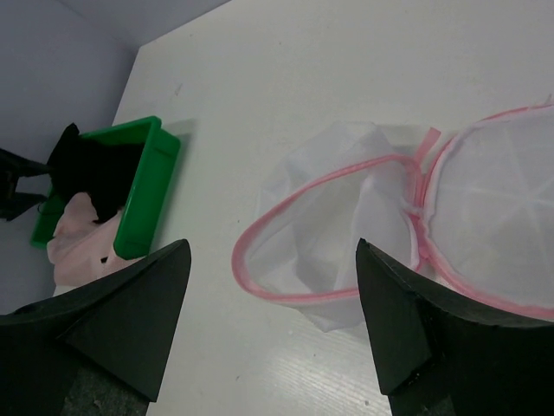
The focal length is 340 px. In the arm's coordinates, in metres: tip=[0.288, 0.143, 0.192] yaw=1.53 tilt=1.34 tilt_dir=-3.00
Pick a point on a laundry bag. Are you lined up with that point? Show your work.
Laundry bag: at (473, 218)
Spot straight below the gripper: (413, 298)
Error right in the picture ≈ 0.057 m
Error up in the picture ≈ 0.057 m
Picture right, in the arm's axes = (cos(yaw), sin(yaw)) = (cos(1.53), sin(1.53)) = (0.041, 0.999)
Picture up, in the arm's axes = (-sin(yaw), cos(yaw)) = (-0.999, 0.041)
Move = error right * picture right + error up * picture up = 0.057 * (0.041, 0.999) + 0.057 * (-0.999, 0.041) = (-0.055, 0.059) m
Target = tip + move = (0.288, 0.143) + (-0.055, 0.059) = (0.233, 0.202) m
Distance to move = sqrt((-0.055)^2 + 0.059^2) = 0.081 m
Lined up (within 0.02 m)? 0.081 >= 0.02, so no
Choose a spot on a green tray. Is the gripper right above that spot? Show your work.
Green tray: at (157, 165)
Spot straight below the gripper: (413, 298)
Error right in the picture ≈ -0.353 m
Error up in the picture ≈ 0.228 m
Picture right, in the arm's axes = (cos(yaw), sin(yaw)) = (cos(1.53), sin(1.53)) = (0.041, 0.999)
Picture up, in the arm's axes = (-sin(yaw), cos(yaw)) = (-0.999, 0.041)
Move = error right * picture right + error up * picture up = -0.353 * (0.041, 0.999) + 0.228 * (-0.999, 0.041) = (-0.242, -0.343) m
Target = tip + move = (0.288, 0.143) + (-0.242, -0.343) = (0.046, -0.200) m
Distance to move = sqrt((-0.242)^2 + (-0.343)^2) = 0.420 m
Lined up (within 0.02 m)? 0.420 >= 0.02, so no
